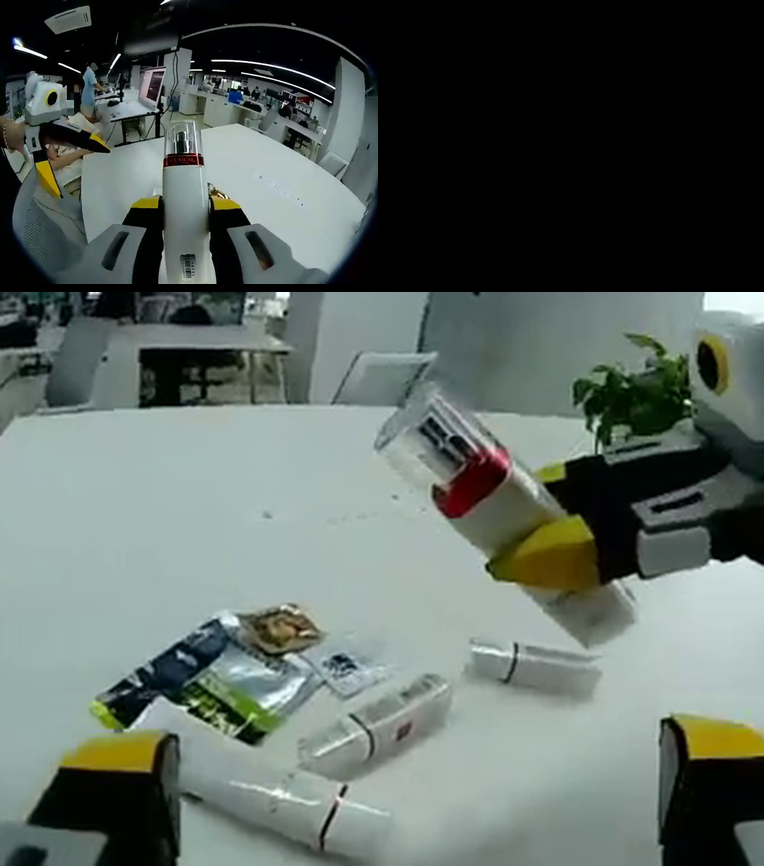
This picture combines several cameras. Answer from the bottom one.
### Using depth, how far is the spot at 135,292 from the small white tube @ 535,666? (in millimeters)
~3781 millimeters

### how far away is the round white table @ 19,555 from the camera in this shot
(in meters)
I'd estimate 0.438 meters.

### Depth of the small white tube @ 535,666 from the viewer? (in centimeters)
That's 39.6 centimeters.

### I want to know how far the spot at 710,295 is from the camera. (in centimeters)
Roughly 177.5 centimeters.

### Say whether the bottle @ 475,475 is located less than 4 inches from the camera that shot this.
no

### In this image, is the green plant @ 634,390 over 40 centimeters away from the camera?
yes

